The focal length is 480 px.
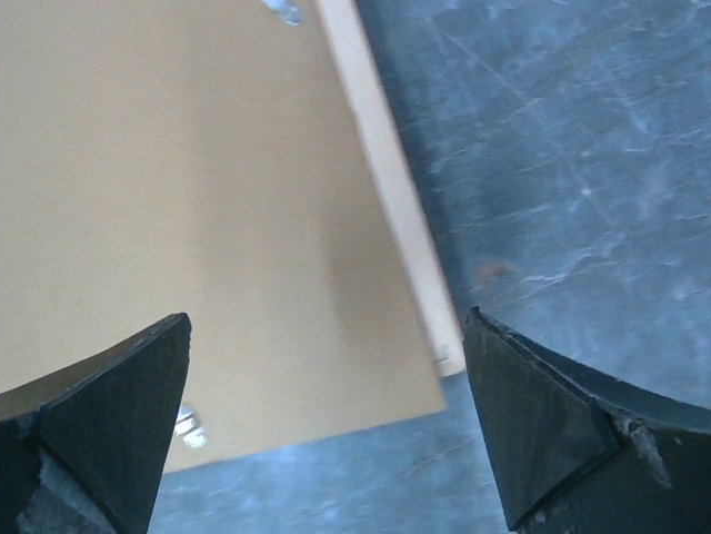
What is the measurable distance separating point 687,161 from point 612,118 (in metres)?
0.036

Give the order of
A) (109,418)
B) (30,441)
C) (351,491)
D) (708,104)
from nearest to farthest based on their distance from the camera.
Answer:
(30,441) → (109,418) → (708,104) → (351,491)

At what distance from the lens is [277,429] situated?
0.748 ft

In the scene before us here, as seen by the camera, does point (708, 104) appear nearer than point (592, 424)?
No

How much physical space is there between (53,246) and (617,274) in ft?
0.929

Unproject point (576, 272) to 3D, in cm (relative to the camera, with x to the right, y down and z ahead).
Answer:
(9.9, 0.2, 22.1)

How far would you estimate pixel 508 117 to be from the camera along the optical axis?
0.721ft

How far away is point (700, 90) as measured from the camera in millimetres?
207

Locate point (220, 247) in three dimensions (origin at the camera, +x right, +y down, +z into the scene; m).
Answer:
(-0.065, -0.009, 0.227)

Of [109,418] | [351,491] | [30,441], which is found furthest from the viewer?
[351,491]

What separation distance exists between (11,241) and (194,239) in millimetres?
121

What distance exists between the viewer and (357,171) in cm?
21.5

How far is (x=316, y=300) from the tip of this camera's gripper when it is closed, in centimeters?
7.3

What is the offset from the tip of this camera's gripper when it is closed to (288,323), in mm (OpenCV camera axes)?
(-22, 9, 75)

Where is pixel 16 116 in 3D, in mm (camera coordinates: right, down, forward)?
(-189, -84, 256)

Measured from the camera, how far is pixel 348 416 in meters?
0.221

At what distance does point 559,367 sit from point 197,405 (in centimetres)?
18.9

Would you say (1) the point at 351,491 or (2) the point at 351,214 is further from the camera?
(1) the point at 351,491

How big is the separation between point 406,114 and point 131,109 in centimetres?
13.8

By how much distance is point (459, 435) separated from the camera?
0.236 metres

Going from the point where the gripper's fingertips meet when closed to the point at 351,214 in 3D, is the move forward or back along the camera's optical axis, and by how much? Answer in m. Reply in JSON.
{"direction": "forward", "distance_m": 0.067}

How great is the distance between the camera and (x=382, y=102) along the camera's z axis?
217mm

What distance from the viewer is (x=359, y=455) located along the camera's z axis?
0.805ft

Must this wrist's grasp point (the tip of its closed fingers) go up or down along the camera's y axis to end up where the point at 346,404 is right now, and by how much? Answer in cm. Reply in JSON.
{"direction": "down", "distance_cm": 4.6}

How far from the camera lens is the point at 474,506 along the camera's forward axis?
0.239m

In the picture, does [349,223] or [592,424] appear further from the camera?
[349,223]

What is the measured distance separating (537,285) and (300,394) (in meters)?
0.121
